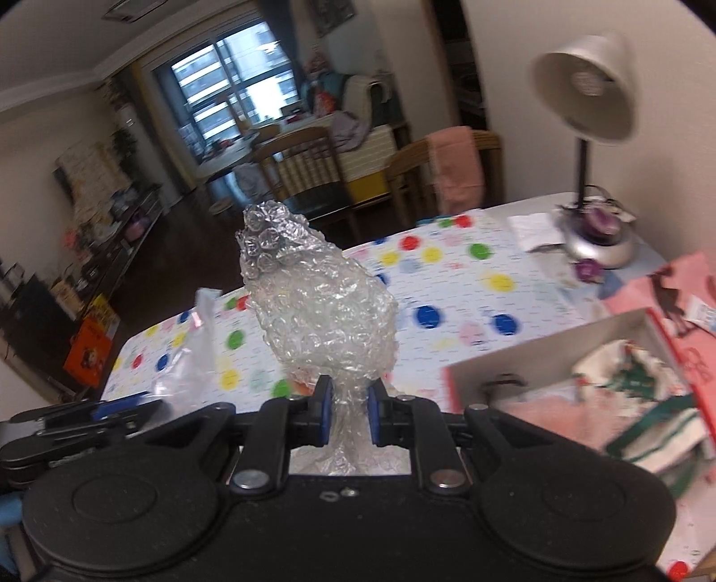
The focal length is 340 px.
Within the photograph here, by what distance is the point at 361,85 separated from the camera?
5.610 feet

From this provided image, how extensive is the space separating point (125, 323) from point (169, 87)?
3.402 metres

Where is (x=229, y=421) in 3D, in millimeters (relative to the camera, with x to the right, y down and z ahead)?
(-35, 34, 88)

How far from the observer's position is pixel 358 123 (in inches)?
66.27

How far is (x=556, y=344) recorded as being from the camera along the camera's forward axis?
0.305 meters

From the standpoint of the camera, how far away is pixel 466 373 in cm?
32.3

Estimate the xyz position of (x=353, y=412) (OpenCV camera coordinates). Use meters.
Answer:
(0.001, 0.044, 0.130)

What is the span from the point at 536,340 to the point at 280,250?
10.91 inches

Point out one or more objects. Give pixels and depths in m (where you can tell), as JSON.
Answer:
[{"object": "box", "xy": [528, 358], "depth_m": 0.316}, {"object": "pink paper bag", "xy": [681, 291]}, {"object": "plastic bag", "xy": [197, 353]}]

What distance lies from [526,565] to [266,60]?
4.903 metres

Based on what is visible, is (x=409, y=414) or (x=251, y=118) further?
(x=251, y=118)

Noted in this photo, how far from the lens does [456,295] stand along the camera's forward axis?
0.512 metres

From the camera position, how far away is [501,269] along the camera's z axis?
518mm

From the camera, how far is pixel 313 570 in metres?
0.038

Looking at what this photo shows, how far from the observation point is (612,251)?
43.2 centimetres

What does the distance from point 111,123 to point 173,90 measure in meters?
0.983

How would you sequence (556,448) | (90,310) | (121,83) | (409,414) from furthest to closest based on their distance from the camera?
(121,83)
(90,310)
(409,414)
(556,448)

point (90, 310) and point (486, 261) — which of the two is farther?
point (90, 310)
